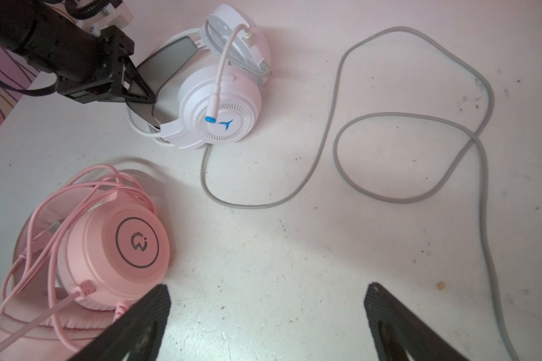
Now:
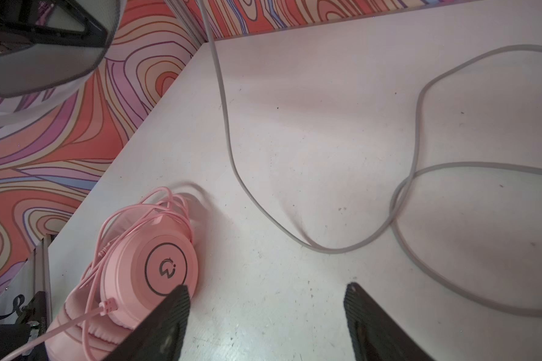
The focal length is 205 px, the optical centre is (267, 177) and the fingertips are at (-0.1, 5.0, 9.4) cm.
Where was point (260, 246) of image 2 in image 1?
[231, 204]
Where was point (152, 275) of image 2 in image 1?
[125, 250]
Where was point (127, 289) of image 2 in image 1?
[103, 267]
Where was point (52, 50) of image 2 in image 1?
out of view
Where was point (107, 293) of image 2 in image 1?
[78, 277]
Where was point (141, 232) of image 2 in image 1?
[99, 210]
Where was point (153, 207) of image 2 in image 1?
[99, 185]
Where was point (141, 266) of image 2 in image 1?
[112, 243]
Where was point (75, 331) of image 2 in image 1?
[40, 331]
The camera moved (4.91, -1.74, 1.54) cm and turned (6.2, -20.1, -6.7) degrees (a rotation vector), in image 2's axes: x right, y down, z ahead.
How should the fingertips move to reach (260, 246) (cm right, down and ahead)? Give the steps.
Same point in image 1: (231, 204)
Lens distortion: small
Corrected for the turn = (231, 204) rotated by (-6.2, 20.1, 6.7) degrees = (299, 227)
Disparity in x = 299 - 260 = 39 px
Pixels from centre = 299 - 267 = 32 px
Depth = (focal length * move right - pixels from centre * move ahead) / disparity = (205 * 4.91 - 32 * 1.54) / 39 = (1006.55 - 49.28) / 39 = 957.27 / 39 = 24.5 cm
Right of the camera ~ -0.8 cm
Down from the camera ~ 7.8 cm
Offset = (right, down, depth) - fingertips = (-0.8, 7.8, 24.5) - (-0.1, 5.0, 9.4) = (-0.7, 2.8, 15.1) cm
If I closed now, would that point be between the fingertips? no
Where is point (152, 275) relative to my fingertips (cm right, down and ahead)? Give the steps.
Same point in image 1: (125, 250)
Lens distortion: small
Corrected for the turn = (125, 250) rotated by (-6.2, 20.1, 6.7) degrees = (203, 251)
Disparity in x = 203 - 152 = 51 px
Pixels from centre = 203 - 267 = -64 px
Depth = (focal length * move right - pixels from centre * move ahead) / disparity = (205 * 4.91 - (-64) * 1.54) / 51 = (1006.55 - (-98.56)) / 51 = 1105.11 / 51 = 21.7 cm
Right of the camera ~ -12.1 cm
Down from the camera ~ 9.7 cm
Offset = (right, down, depth) - fingertips = (-12.1, 9.7, 21.7) - (-0.1, 5.0, 9.4) = (-12.0, 4.7, 12.3) cm
If I closed now, would that point be between the fingertips? no
